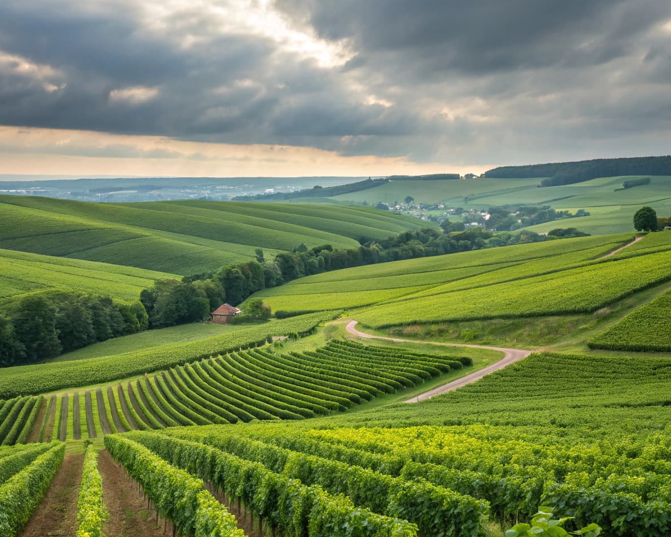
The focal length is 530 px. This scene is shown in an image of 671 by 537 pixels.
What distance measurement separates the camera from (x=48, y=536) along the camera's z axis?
787 inches

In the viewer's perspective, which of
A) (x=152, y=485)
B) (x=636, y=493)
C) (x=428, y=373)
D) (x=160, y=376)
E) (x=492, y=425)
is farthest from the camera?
(x=160, y=376)

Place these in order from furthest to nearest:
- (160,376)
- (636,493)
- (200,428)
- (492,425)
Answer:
(160,376), (200,428), (492,425), (636,493)

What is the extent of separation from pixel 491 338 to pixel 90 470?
163 ft

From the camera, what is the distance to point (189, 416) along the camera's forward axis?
54.4 m

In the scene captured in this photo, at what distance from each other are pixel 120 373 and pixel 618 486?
68.0m

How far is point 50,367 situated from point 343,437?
210 ft

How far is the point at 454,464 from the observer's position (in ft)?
61.4

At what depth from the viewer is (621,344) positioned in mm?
50945

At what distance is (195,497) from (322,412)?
107 feet

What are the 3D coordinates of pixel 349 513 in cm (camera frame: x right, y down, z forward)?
(36, 608, 1296)

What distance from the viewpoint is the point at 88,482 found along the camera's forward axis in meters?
22.8

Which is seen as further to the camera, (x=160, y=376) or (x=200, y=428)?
(x=160, y=376)

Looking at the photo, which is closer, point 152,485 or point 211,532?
point 211,532

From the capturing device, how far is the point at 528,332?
2454 inches

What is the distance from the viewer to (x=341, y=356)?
6542cm

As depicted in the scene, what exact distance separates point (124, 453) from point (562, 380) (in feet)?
118

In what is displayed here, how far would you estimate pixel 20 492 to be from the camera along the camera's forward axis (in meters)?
21.3

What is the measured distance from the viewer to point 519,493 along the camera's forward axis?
15098 mm

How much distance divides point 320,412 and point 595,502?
38322 millimetres

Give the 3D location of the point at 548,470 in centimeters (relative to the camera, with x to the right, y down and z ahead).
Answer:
(687, 654, 1691)

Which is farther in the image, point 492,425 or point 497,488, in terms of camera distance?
point 492,425

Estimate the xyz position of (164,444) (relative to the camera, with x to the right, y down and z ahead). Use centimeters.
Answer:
(-1045, 1079, 3203)
